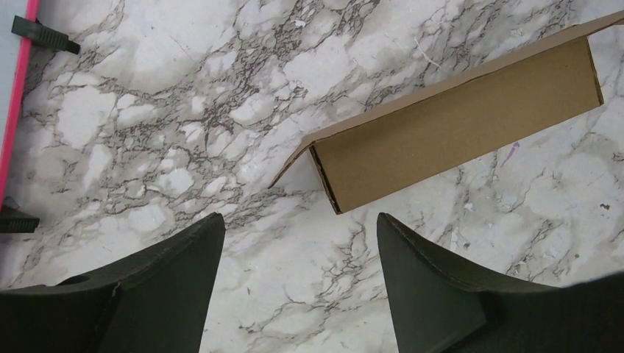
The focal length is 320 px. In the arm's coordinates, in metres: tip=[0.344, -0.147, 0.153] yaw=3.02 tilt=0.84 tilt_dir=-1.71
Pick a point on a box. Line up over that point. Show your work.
Box: at (427, 132)
Spot straight below the gripper: (301, 197)
Offset right in the image ≈ 0.077 m
Offset up in the image ≈ 0.047 m
Image right, in the arm's axes = (cos(yaw), sin(yaw)) = (cos(3.02), sin(3.02)) = (-0.993, 0.121)
Image up, in the arm's axes = (-sin(yaw), cos(yaw)) = (-0.121, -0.993)
Move = offset right × image right + offset up × image up = 0.077 × (-0.993, 0.121) + 0.047 × (-0.121, -0.993) = (-0.082, -0.037) m
Goal = tip + move = (0.344, -0.147) + (-0.082, -0.037) = (0.262, -0.184) m
Length of the move = √((-0.082)² + (-0.037)²) = 0.090 m
Lined up to begin with (within 0.02 m)? 0.090 ≥ 0.02, so no
